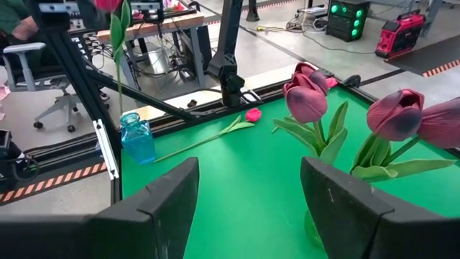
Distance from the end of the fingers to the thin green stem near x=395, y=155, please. 18.0 cm.
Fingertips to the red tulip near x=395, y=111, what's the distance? 11.2 cm.
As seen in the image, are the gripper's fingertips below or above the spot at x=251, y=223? Above.
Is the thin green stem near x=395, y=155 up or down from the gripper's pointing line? Down.
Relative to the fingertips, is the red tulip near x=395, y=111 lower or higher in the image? Higher.
